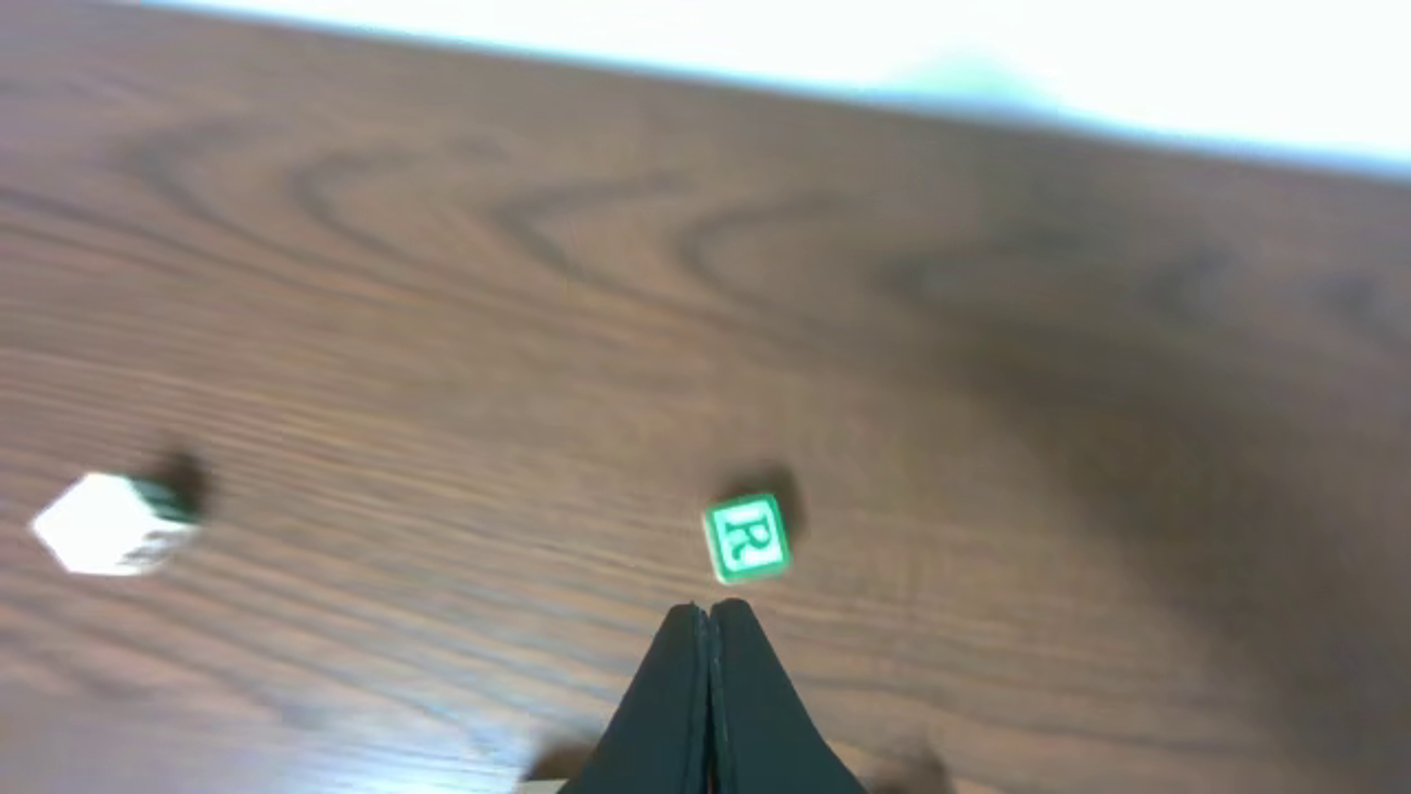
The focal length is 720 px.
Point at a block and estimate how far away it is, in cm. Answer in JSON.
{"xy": [115, 528], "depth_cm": 29.6}
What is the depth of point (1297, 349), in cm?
35.8
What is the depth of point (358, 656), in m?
0.311
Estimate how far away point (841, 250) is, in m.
0.370
